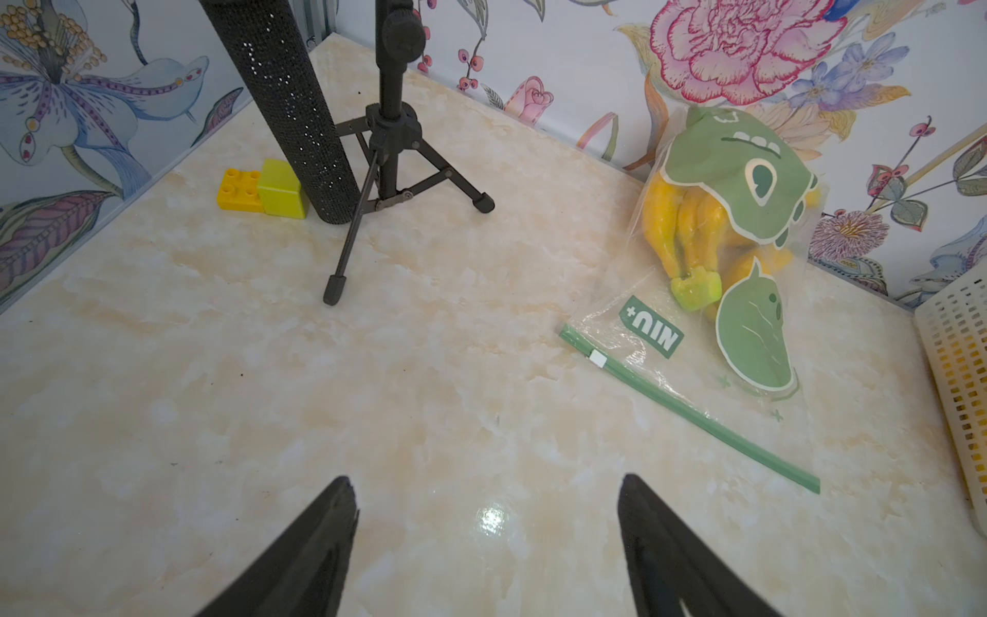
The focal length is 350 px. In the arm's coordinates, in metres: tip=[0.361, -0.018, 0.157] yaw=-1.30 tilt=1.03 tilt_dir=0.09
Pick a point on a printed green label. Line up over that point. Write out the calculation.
Printed green label: pixel (639, 318)
Where the gripper would land: (424, 509)
Error right in the image: about 0.168 m
Error up in the image: about 0.134 m
Image right, in the arm's axes = (cos(yaw), sin(yaw)) = (cos(-1.30), sin(-1.30)) = (0.267, -0.964)
Image up, in the arm's axes = (-sin(yaw), cos(yaw)) = (0.964, 0.267)
Move = error right * image right + error up * image up = 0.168 * (0.267, -0.964) + 0.134 * (0.964, 0.267) = (0.174, -0.126) m
New position = tip + move = (0.361, -0.018) + (0.174, -0.126) = (0.535, -0.144) m
Distance to move = sqrt(0.174^2 + (-0.126)^2) = 0.215 m
Lined up to begin with (within 0.02 m)? 0.215 >= 0.02, so no
